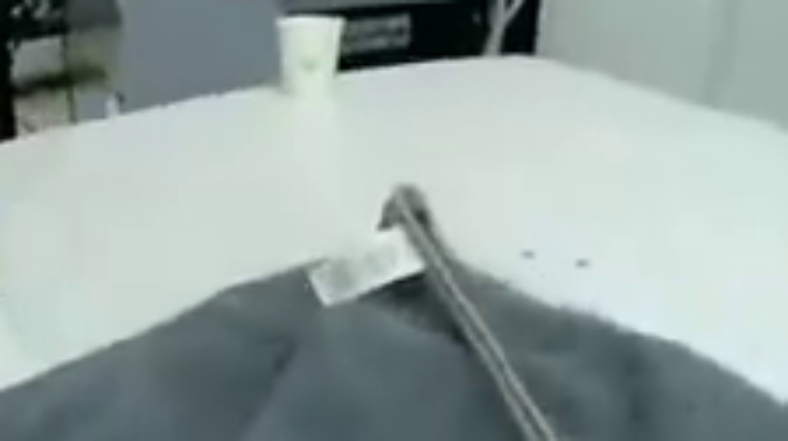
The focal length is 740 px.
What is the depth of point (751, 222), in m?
0.57
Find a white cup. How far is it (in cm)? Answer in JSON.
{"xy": [302, 36], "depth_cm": 74.6}
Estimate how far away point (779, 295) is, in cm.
45.9
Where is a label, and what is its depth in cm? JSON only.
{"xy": [386, 257], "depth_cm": 35.8}
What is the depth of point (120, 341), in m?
0.34
